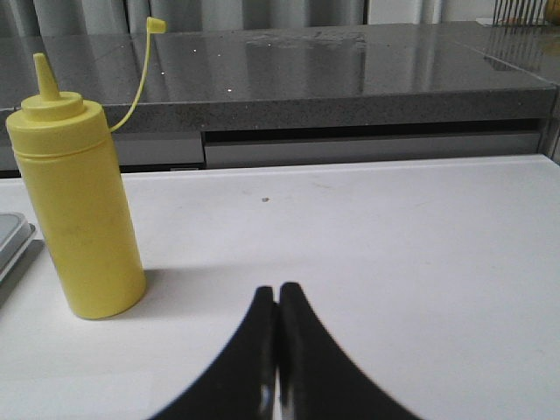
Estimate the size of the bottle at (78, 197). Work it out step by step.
Physical size ≈ 20.1 cm
Edge pixels: (36, 54), (113, 314)
Apparent size = √((113 - 36)² + (314 - 54)²) = 271 px
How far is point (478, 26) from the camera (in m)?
0.983
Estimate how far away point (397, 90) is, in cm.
55.4
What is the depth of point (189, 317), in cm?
34.7
